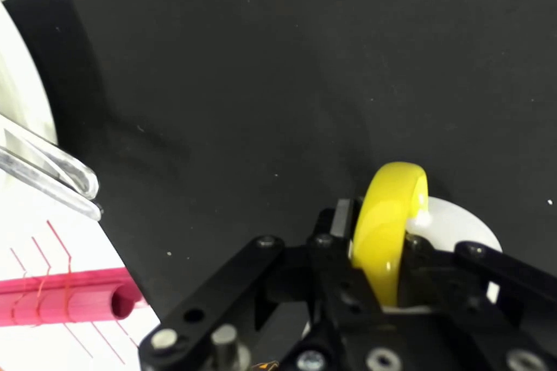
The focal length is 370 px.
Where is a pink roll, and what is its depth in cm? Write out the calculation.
Pixel: (45, 308)
Opposite edges: (52, 274), (57, 323)
Size in pixels = √((57 - 52)² + (323 - 274)²) = 49 px
True size ≈ 4.2 cm
Distance from the camera = focal length × true size / size in pixels = 370 × 4.2 / 49 = 31.7 cm
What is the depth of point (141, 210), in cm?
24.8
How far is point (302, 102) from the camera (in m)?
0.19
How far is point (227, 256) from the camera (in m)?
0.25
